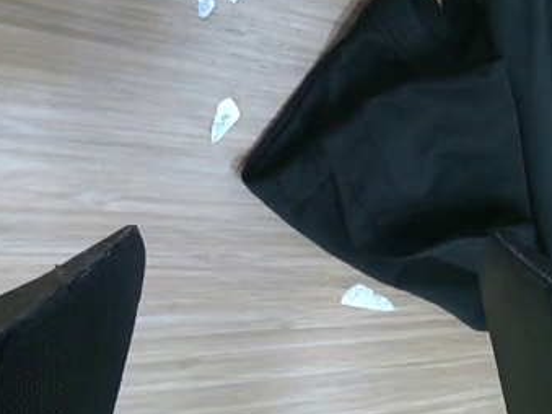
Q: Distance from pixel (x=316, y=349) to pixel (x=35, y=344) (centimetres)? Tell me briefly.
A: About 22 cm apart.
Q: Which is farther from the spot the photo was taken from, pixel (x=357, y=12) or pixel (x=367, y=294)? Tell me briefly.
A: Looks like pixel (x=367, y=294).
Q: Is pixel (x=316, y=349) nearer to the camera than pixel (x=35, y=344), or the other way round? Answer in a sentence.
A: Pixel (x=35, y=344) is closer to the camera.
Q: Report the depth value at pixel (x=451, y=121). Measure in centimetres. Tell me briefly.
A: 26 cm from the camera.
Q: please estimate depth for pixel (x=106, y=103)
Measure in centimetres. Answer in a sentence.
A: I'd say 21 cm.
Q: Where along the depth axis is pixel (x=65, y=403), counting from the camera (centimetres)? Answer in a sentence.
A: The camera is 11 cm from pixel (x=65, y=403).
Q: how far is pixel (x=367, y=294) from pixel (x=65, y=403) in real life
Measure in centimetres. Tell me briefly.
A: About 21 cm apart.
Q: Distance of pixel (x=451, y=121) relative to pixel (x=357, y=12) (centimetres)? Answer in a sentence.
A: That's roughly 6 cm.
